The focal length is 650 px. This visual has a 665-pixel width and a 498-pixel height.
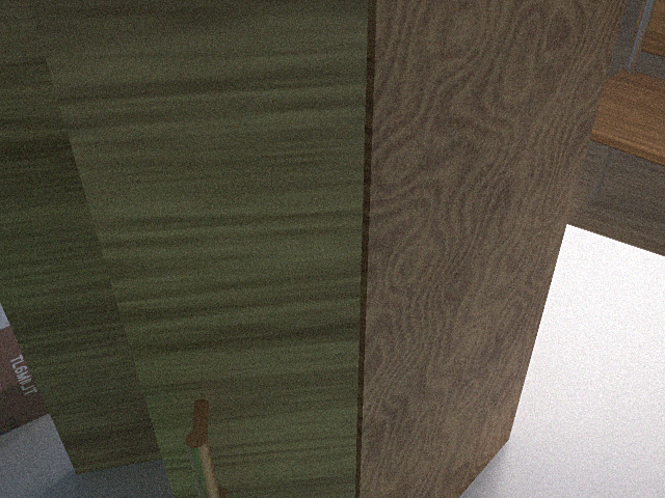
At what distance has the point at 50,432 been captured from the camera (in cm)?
72.8

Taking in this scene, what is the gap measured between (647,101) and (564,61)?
5.048 ft

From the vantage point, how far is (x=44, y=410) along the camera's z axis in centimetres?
74.1

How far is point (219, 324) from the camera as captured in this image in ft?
1.052

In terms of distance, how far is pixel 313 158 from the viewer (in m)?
0.268

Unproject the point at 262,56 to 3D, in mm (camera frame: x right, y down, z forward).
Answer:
(-26, -71, 239)

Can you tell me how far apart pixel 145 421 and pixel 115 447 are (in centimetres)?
4.9

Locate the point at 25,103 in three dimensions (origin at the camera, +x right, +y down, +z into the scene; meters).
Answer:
(-0.205, -0.097, 0.434)

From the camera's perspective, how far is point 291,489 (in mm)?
418

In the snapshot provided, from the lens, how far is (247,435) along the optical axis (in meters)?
0.378

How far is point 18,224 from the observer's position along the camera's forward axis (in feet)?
1.604

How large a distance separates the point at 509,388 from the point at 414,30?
0.444 meters

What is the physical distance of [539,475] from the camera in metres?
0.682

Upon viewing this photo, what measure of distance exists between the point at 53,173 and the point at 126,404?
26.2 centimetres

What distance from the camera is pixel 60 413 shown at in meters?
0.622

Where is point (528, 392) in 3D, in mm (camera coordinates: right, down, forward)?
(230, 169, 768)

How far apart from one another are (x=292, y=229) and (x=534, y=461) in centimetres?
52.4
